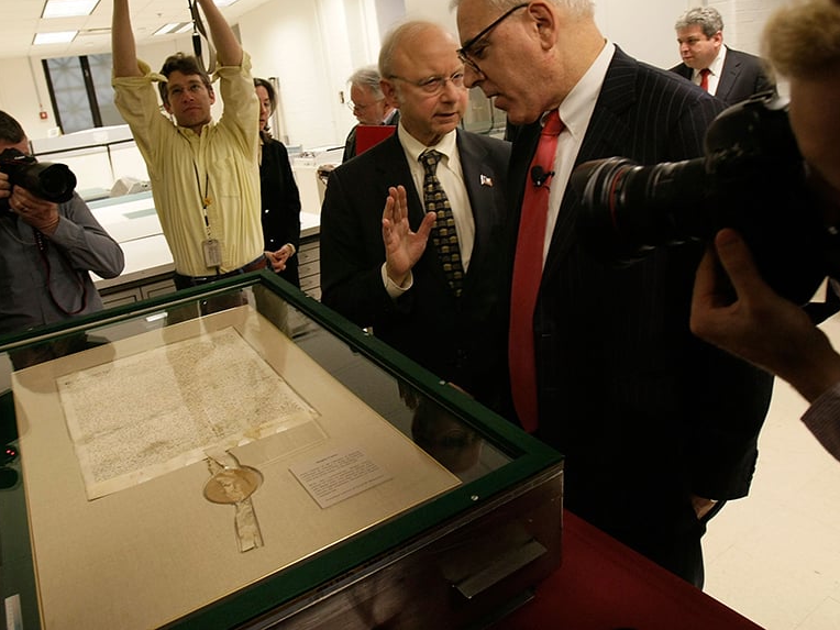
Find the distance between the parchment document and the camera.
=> It's about 104.3 centimeters away.
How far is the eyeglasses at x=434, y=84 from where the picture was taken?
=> Depth: 147.9 centimeters.
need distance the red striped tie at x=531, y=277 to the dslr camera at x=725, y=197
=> roughly 52.3 centimeters
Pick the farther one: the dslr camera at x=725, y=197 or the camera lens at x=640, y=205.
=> The more distant is the camera lens.
